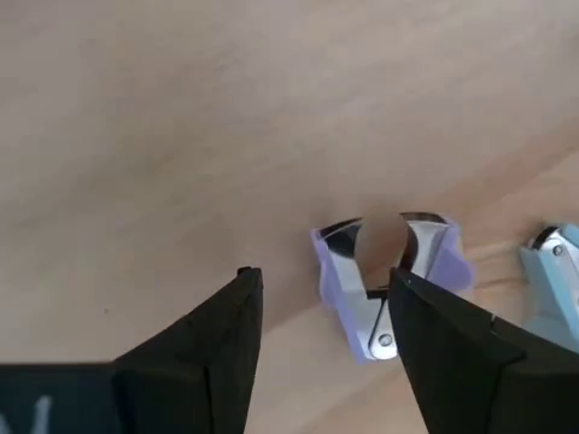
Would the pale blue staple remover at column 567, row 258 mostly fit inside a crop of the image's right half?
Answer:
yes
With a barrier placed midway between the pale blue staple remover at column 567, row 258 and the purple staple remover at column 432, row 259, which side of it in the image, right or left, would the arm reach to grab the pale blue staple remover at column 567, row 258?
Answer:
right
